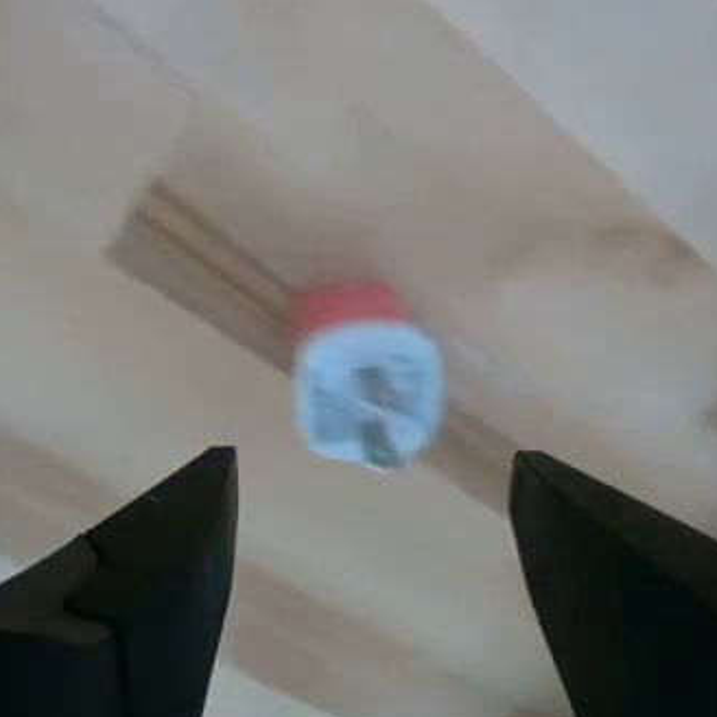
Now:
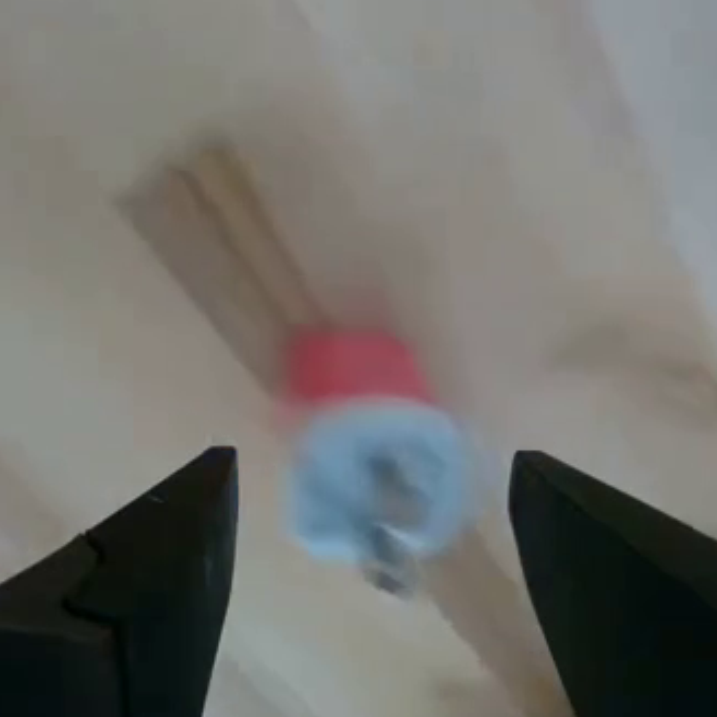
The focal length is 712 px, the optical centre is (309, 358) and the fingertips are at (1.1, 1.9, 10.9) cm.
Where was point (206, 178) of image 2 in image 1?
[158, 214]
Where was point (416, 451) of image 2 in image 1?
[396, 360]
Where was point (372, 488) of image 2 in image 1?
[364, 392]
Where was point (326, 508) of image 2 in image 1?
[329, 414]
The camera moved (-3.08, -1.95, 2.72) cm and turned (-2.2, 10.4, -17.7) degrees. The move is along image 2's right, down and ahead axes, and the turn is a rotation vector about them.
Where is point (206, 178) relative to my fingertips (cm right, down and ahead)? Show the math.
Match in image 1: (158, 214)
Lens distortion: small
With the camera's turn undone = (158, 214) rotated by (2.2, -10.4, 17.7) degrees = (76, 115)
Shift in x = 76 - 206 = -130 px
Pixels from centre = 76 - 309 = -233 px
Depth = (focal length × move right - pixels from centre × move ahead) / shift = (712 × (-3.08) - (-233) × 2.72) / (-130) = (-2192.96 - (-633.76)) / (-130) = -1559.2 / (-130) = 12.0 cm
Right of the camera = (x - centre x) × depth / focal length = (206 - 309) × 12.0 / 712 = -1.7 cm
Down from the camera = (y - centre y) × depth / focal length = (178 - 358) × 12.0 / 712 = -3.0 cm
Offset = (right, down, depth) - fingertips = (-1.7, -3.0, 12.0) - (1.1, 1.9, 10.9) = (-2.8, -4.9, 1.1) cm
Between the fingers? no
